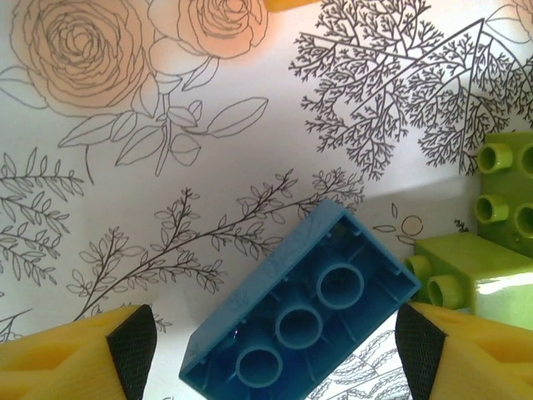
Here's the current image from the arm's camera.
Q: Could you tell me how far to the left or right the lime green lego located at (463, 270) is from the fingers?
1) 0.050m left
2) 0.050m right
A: 2) 0.050m right
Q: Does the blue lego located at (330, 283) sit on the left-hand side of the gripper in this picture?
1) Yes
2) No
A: 2) No
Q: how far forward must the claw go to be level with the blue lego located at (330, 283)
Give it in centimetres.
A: 0.6cm.
